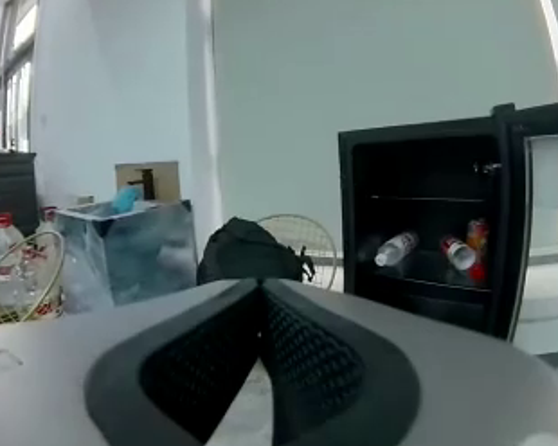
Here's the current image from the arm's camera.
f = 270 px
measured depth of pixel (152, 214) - 113.5 centimetres
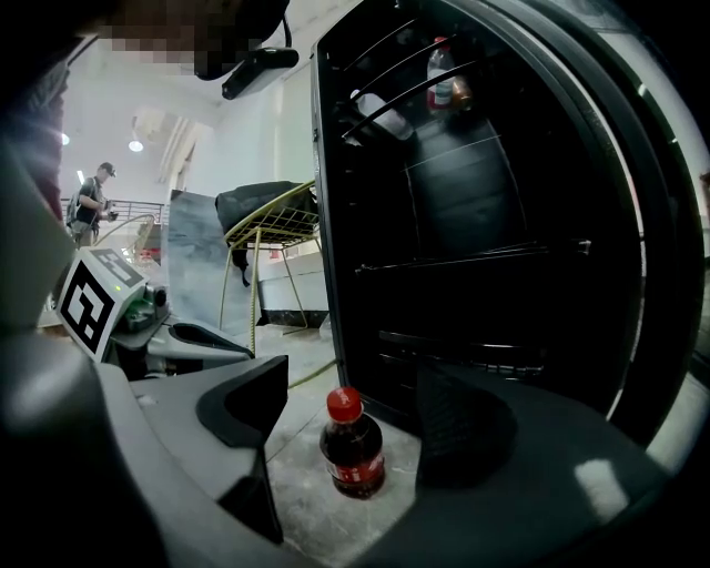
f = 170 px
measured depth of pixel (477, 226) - 34.4 centimetres
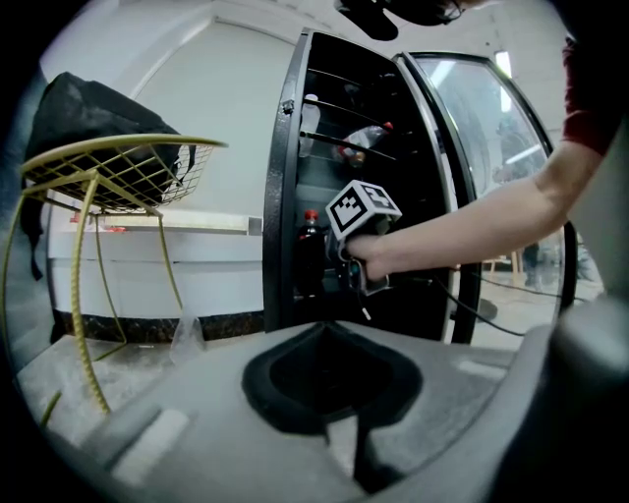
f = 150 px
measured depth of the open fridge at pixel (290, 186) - 16.3 centimetres
